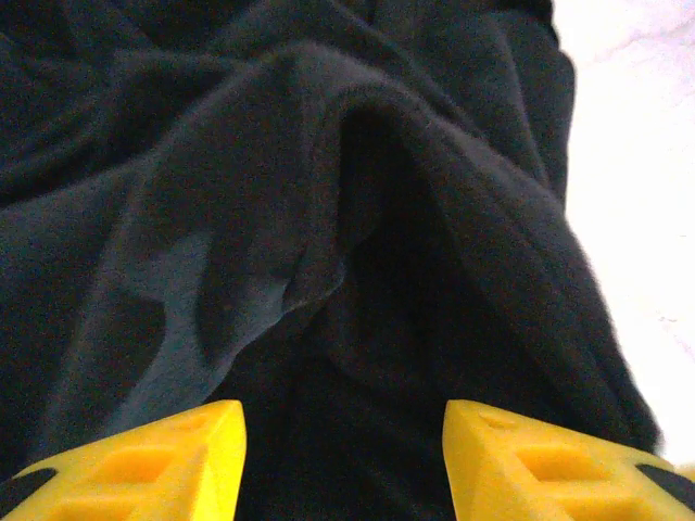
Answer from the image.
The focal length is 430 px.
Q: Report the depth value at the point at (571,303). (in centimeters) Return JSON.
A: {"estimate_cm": 9.0}
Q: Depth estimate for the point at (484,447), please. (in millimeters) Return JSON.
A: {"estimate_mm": 69}
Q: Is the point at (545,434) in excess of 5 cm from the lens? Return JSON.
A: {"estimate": true}
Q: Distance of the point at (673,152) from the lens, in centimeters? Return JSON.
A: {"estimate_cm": 28.4}
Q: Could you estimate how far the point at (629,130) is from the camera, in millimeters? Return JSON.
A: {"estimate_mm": 276}
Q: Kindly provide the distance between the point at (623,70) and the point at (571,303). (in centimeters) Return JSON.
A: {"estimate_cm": 27.3}
